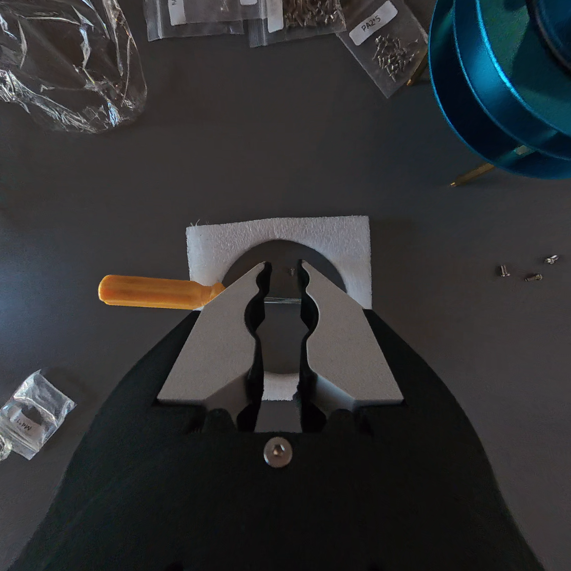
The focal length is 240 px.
Prompt: The round cut-out @ <281, 255> is how far from the camera?
[A] 3.9 in
[B] 6.5 in
Response: B

Prompt: Depth to the orange-handled screwdriver @ <154, 292>, please.
[A] 2.7 in
[B] 3.8 in
[C] 5.4 in
Response: C

Prompt: How far into the scene is pixel <229, 393>, counting from the camera?
[A] 0.3 in
[B] 0.6 in
[C] 2.6 in
[D] 1.2 in
Response: C

Prompt: What distance is the dark grey matte table @ <278, 160> from the camera at?
[A] 9.3 in
[B] 6.3 in
Response: B

Prompt: Which one is more in the foreground, pixel <500, 550> or pixel <31, 124>?
[A] pixel <31, 124>
[B] pixel <500, 550>
Response: B

